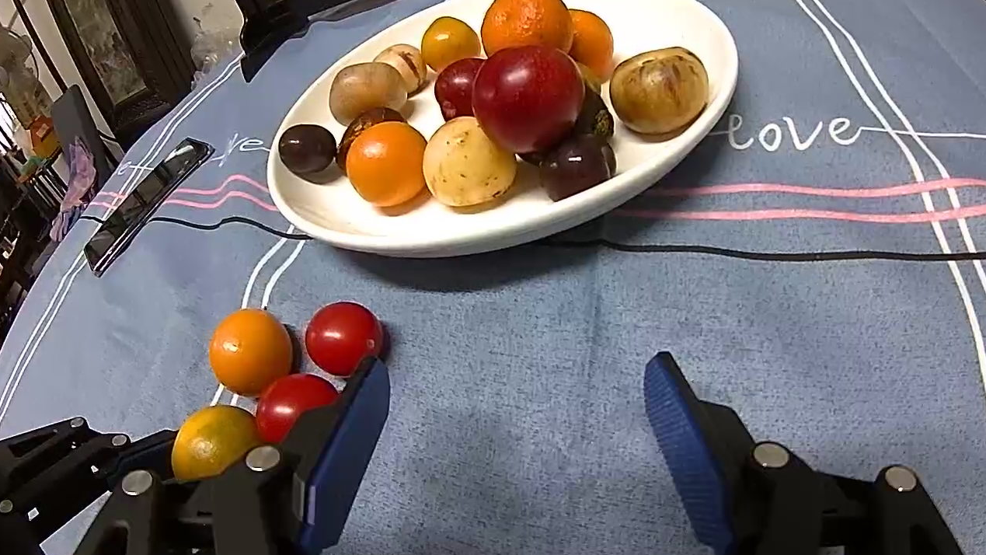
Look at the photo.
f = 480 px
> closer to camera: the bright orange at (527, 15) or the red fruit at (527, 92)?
red fruit
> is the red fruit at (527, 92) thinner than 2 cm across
No.
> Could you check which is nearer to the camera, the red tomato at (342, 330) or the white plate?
red tomato
